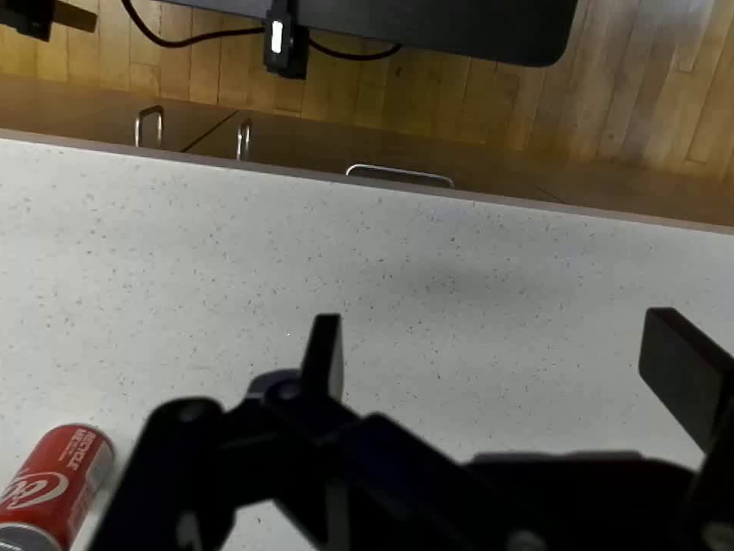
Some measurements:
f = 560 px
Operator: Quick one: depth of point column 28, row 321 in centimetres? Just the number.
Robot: 41.9
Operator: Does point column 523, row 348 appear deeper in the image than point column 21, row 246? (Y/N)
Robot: Y
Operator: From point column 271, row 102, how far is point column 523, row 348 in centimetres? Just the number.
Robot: 89.2
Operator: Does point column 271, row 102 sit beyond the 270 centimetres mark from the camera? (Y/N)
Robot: N
